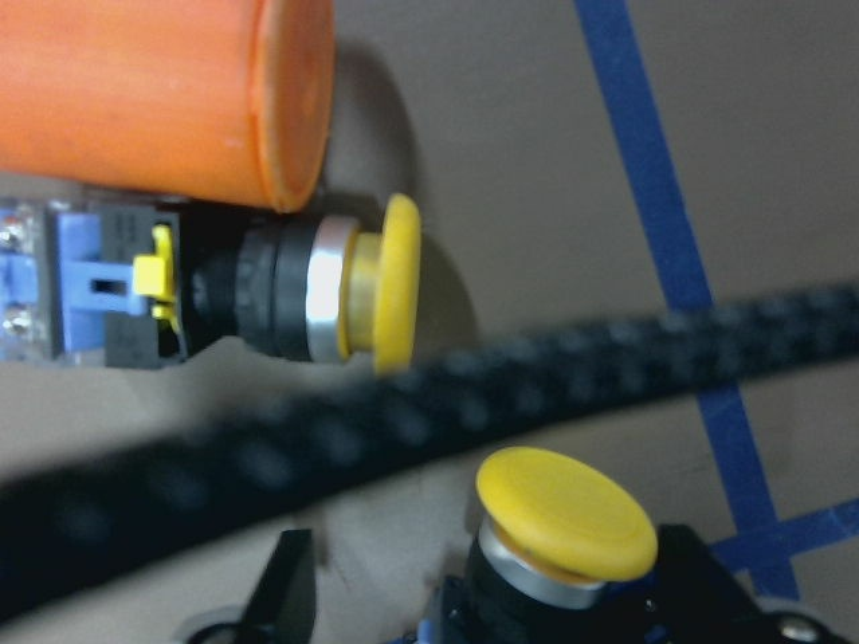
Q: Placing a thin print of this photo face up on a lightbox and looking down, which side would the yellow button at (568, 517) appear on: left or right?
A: Right
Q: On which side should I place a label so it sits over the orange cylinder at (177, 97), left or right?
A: Left
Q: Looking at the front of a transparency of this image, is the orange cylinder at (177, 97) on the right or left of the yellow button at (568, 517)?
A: Left
